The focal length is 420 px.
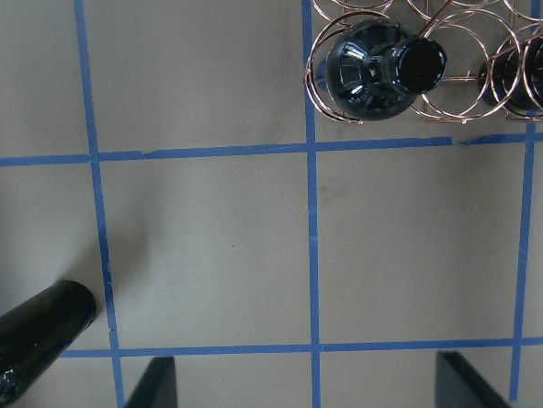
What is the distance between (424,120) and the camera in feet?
1.497

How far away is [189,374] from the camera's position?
523 millimetres

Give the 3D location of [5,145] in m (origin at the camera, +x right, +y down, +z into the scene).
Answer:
(-0.303, -0.066, 0.483)

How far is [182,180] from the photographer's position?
481 mm

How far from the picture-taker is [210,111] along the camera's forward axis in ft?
1.529

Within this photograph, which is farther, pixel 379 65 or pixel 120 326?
pixel 120 326

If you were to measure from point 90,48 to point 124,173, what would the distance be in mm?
139

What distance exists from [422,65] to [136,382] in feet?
1.621

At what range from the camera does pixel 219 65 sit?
0.457 metres

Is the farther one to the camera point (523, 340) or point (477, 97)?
point (523, 340)

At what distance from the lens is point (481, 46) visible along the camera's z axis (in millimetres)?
416

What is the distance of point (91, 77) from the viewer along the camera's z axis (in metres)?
0.465

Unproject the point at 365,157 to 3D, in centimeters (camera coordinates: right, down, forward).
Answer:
(10.3, -5.1, 46.8)

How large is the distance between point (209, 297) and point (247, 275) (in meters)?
0.053

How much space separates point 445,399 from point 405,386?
0.422m

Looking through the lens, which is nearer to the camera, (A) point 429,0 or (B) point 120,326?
(A) point 429,0

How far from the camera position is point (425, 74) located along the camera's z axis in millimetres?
212

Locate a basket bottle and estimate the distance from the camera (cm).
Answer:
(379,68), 25.2 cm
